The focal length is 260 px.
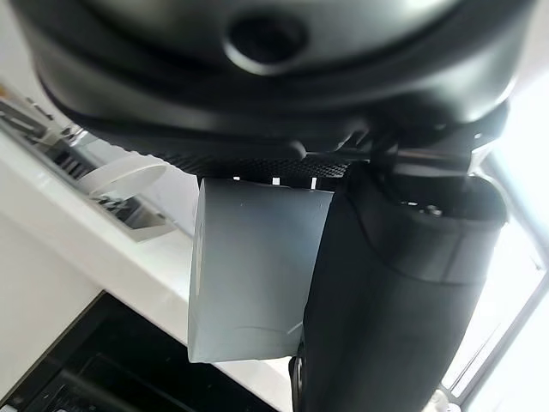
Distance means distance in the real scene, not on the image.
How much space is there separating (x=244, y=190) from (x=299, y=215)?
22 millimetres

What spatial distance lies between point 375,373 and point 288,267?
0.04m

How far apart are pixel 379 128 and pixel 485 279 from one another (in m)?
0.04

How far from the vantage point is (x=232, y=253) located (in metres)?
0.09

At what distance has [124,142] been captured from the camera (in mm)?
57

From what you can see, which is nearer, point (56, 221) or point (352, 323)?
point (352, 323)

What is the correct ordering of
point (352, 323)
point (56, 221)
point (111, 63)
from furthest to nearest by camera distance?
1. point (56, 221)
2. point (352, 323)
3. point (111, 63)

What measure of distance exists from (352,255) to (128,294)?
283mm

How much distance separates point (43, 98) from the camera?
690mm

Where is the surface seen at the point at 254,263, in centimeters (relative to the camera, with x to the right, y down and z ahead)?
(-1.1, 1.6, 8.9)

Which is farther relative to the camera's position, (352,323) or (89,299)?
(89,299)

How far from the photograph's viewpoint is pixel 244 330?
0.09 metres

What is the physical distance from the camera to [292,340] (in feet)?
0.31

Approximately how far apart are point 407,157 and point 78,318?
37.0 cm

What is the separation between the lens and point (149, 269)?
0.28 metres

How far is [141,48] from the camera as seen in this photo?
0.139 ft

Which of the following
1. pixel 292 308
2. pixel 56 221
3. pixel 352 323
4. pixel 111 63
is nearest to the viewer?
pixel 111 63

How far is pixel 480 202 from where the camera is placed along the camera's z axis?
5.3 cm

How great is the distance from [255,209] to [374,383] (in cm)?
6.1

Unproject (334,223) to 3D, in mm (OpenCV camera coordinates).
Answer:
(13, 2, 70)

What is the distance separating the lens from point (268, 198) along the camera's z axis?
93 mm

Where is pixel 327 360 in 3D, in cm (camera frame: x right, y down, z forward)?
(1.1, 4.1, 7.4)

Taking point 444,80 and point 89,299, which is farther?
point 89,299
